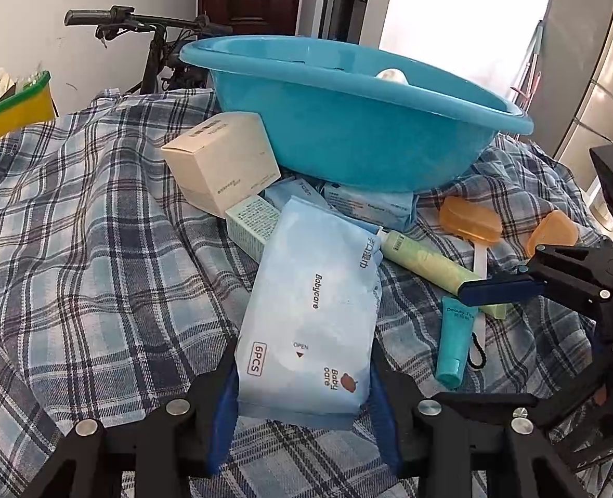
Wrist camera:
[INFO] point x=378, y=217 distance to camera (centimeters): 25.9
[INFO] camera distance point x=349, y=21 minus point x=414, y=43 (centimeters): 72.0
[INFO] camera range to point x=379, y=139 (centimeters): 20.0
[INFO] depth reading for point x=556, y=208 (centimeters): 26.0
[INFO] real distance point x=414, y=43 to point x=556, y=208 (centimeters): 144.4
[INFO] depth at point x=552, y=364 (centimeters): 18.6
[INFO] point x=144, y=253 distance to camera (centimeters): 20.1
